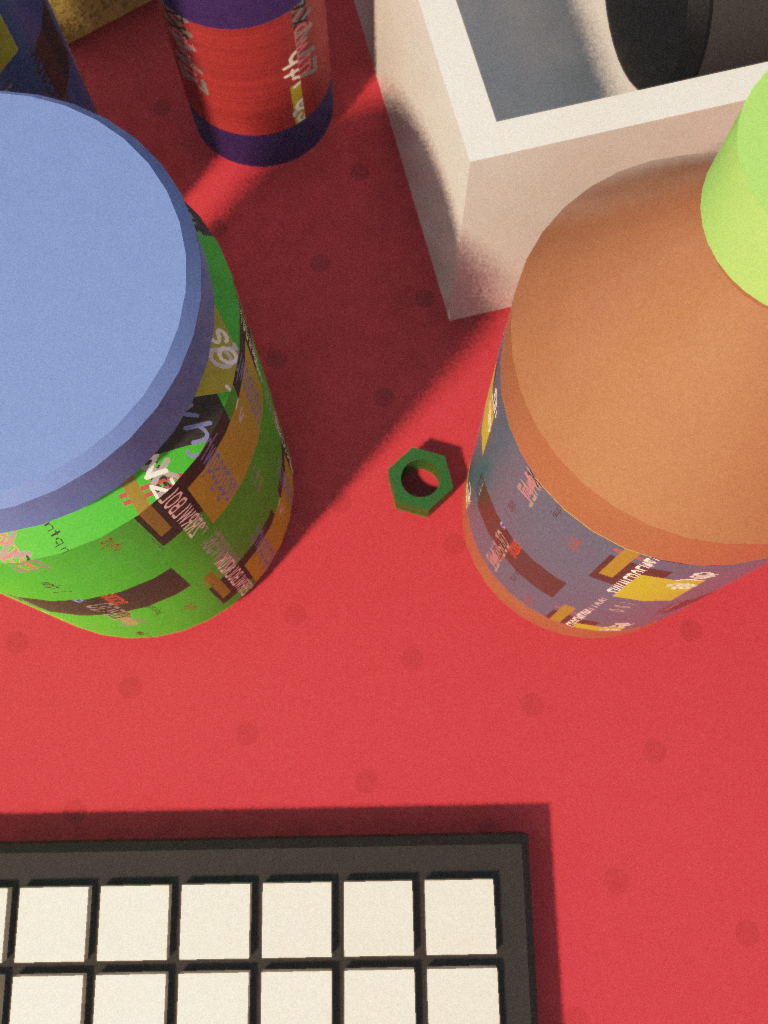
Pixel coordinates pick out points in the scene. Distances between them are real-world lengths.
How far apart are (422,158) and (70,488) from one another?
15.8 centimetres

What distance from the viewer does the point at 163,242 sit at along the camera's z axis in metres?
0.147

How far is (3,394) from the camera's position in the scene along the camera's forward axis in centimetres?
14.1

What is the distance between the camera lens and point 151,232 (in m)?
0.148

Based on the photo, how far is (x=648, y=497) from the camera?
0.463 ft

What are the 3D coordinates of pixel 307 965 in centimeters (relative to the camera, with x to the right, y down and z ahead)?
(-1.8, 10.5, 21.6)

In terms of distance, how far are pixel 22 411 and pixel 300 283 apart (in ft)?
0.494

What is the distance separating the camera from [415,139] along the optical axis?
25.7 centimetres

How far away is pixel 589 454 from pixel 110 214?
0.085 m

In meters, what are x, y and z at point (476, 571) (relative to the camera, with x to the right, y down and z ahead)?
(0.025, 0.016, 0.254)

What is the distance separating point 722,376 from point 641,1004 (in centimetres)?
17.1

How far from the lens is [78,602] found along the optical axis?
19.1 centimetres

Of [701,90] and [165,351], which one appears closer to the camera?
[165,351]

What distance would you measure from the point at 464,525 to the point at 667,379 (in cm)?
12.7

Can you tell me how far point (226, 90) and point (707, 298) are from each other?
0.182m

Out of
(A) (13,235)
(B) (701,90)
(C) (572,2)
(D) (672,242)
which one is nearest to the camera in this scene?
(D) (672,242)

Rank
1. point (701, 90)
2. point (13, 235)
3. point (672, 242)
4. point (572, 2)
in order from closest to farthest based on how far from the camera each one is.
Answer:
point (672, 242) < point (13, 235) < point (701, 90) < point (572, 2)

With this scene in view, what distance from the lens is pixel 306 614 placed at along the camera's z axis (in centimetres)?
25.1

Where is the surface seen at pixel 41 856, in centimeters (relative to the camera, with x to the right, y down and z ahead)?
(-8.2, 8.3, 22.2)

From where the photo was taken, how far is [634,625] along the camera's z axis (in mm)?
229

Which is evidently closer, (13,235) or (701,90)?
(13,235)

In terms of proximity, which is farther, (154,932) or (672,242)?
(154,932)

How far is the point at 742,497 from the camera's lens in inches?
5.39
